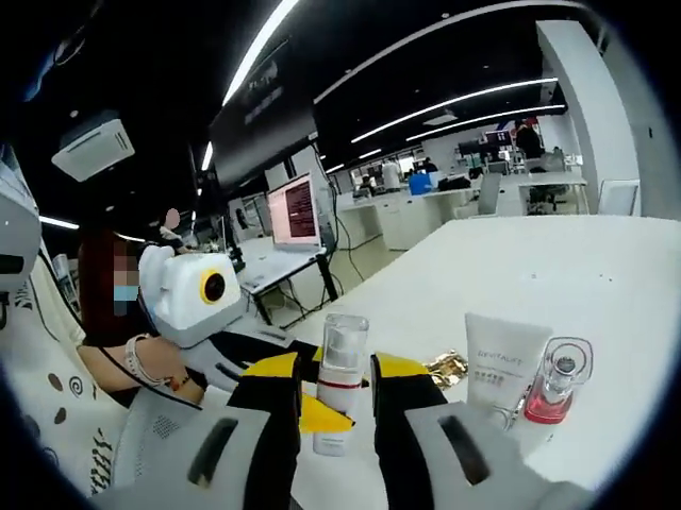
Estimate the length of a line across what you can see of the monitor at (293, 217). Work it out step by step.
True size ≈ 22.2 cm
Edge pixels: (287, 183), (298, 246)
Size in pixels = √((298 - 287)² + (246 - 183)²) = 64 px
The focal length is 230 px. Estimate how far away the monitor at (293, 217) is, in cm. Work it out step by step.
Distance from the camera = focal length × true size / size in pixels = 230 × 22.2 / 64 = 79.8 cm
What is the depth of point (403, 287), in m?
0.58
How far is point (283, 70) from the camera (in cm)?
44.8
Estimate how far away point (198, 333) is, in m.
0.14
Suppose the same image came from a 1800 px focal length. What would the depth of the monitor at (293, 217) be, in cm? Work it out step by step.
Distance from the camera = focal length × true size / size in pixels = 1800 × 22.2 / 64 = 624.4 cm
